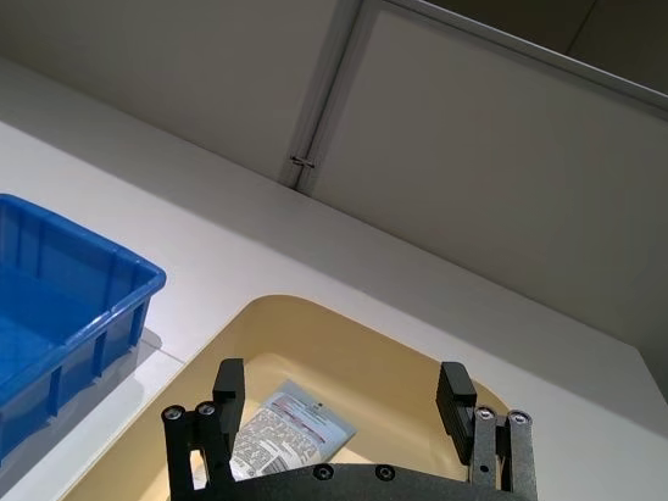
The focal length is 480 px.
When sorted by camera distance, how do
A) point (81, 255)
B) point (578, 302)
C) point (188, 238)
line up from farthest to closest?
point (578, 302) → point (188, 238) → point (81, 255)

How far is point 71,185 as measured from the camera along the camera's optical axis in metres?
0.621

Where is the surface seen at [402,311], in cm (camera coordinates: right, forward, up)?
(9.1, 63.9, -8.1)

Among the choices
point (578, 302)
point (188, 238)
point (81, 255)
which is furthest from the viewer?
point (578, 302)

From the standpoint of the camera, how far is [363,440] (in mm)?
420

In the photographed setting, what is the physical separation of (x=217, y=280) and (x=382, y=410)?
0.240 metres

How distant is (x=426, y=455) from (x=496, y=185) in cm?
46.8

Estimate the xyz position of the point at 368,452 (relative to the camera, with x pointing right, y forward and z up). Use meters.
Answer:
(0.030, 0.412, -0.174)

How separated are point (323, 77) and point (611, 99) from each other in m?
0.411

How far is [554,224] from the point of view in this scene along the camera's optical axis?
2.509 feet

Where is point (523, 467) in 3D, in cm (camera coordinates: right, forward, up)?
(5.3, 13.5, -6.1)

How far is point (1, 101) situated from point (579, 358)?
3.179ft

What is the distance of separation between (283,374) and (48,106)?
2.135 ft

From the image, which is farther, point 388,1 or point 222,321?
point 388,1

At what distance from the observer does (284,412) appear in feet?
1.301

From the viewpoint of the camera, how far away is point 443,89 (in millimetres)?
717

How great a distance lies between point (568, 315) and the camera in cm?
82.5

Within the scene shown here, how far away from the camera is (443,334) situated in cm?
62.4

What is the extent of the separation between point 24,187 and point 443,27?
1.969 ft

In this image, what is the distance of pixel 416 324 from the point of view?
2.044 ft

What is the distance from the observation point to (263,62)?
771mm

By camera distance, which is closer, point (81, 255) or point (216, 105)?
point (81, 255)
